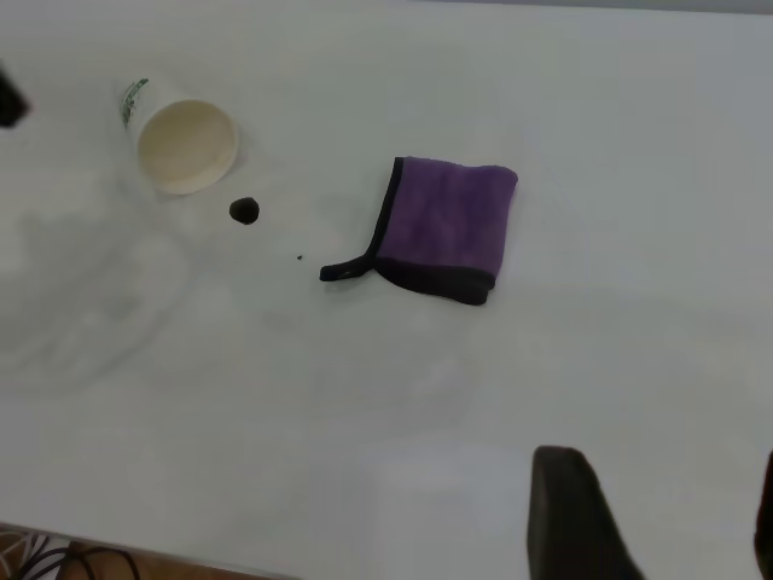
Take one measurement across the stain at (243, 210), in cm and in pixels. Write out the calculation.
Actual span ~ 2.7 cm
Opposite edges: (228, 210), (259, 210)
Span in the image = 259 - 228 = 31 px
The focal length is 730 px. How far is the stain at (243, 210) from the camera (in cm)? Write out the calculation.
Depth = focal length * actual span / span in the image = 730 * 2.7 / 31 = 63.6 cm
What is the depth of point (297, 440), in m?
0.516
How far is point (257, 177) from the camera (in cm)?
65.7
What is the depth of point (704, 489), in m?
0.470
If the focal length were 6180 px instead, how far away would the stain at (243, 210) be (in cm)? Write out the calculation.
Depth = focal length * actual span / span in the image = 6180 * 2.7 / 31 = 538.3 cm
